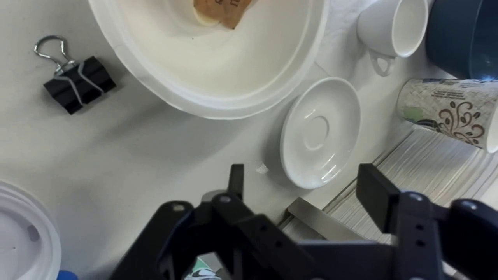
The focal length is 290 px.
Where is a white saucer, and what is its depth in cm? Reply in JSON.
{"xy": [320, 131], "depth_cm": 30.6}
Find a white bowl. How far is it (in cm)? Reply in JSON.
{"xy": [220, 71], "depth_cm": 21.0}
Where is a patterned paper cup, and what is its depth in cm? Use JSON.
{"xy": [450, 106], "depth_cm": 33.5}
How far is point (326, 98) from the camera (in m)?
0.294
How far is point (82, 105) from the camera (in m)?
0.172
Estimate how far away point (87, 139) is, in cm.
18.5
